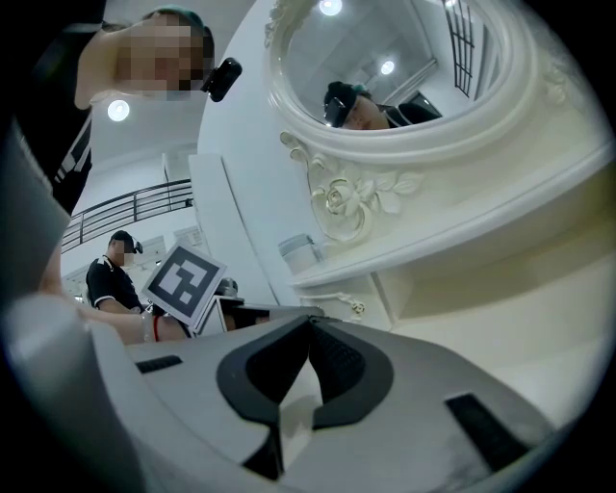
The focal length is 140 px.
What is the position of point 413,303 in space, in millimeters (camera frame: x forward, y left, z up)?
(154, -133, -78)

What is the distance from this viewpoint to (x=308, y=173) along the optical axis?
304 millimetres

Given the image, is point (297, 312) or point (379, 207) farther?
point (379, 207)

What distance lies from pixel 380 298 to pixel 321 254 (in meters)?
0.227

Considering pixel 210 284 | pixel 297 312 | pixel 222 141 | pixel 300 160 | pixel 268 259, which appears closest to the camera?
pixel 210 284

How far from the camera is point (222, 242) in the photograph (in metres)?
0.792

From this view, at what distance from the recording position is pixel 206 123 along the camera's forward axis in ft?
4.167

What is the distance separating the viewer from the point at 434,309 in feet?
0.405

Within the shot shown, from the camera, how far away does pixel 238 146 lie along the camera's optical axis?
0.689 meters

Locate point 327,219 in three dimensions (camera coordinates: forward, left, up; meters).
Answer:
(0.307, -0.039, 0.051)

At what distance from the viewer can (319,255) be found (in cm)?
37.1

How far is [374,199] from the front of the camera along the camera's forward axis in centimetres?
22.3

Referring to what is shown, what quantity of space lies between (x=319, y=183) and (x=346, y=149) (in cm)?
9.7

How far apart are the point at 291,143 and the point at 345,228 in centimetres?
24.4

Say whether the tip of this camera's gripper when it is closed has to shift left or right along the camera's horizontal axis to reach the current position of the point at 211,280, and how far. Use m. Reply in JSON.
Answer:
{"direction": "left", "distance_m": 0.080}

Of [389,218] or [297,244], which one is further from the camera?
[297,244]

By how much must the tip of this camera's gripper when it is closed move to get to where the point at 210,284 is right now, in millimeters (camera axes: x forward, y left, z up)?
(3, 80, 17)

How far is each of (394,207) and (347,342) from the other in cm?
20.9

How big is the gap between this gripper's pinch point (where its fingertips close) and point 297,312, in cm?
5.5

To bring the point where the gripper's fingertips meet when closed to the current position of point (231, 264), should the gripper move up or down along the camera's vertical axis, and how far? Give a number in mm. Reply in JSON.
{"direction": "down", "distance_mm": 72}

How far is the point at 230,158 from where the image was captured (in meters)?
0.815

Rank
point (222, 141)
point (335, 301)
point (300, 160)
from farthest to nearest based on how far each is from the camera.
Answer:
point (222, 141), point (300, 160), point (335, 301)

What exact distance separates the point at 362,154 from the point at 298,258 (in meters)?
0.259

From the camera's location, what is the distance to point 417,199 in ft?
0.582

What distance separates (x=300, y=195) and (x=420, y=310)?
40.1cm

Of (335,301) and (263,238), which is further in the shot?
(263,238)

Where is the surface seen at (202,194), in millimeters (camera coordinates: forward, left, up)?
(799, 698, 313)
